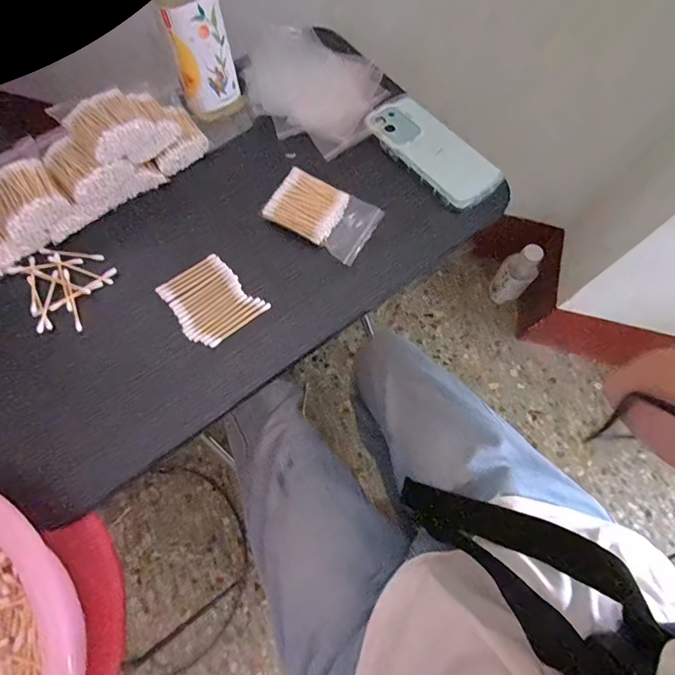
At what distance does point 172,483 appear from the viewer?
2.701ft

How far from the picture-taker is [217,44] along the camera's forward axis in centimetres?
42.2

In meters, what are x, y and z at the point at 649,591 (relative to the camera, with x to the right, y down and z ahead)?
(0.250, 0.204, 0.326)

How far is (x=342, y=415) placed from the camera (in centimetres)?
86.2

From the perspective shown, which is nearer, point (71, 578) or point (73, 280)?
point (71, 578)

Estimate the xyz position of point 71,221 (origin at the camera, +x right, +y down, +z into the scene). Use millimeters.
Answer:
(-278, -121, 424)

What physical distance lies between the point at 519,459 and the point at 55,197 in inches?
21.79

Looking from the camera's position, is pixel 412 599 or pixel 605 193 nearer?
pixel 412 599

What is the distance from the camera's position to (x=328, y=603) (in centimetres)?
39.2

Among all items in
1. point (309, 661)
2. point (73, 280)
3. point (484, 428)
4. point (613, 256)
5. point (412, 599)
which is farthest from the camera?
point (613, 256)

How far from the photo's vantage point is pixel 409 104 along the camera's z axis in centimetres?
48.8

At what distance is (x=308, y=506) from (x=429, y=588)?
0.580 ft

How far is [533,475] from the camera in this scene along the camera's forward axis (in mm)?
438

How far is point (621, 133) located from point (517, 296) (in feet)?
1.326

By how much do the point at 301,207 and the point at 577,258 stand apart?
1.800ft

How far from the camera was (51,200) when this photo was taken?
39.2 centimetres

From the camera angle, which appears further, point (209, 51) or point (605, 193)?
point (605, 193)

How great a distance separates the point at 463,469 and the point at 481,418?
78 mm

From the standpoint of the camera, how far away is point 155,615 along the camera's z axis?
0.752 metres

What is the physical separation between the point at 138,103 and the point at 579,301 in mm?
748

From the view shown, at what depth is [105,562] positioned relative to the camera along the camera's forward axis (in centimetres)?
39.5

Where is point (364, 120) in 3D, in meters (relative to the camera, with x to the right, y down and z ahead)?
(0.032, -0.257, 0.479)

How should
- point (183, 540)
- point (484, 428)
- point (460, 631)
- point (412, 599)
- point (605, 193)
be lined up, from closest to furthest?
point (460, 631)
point (412, 599)
point (484, 428)
point (605, 193)
point (183, 540)
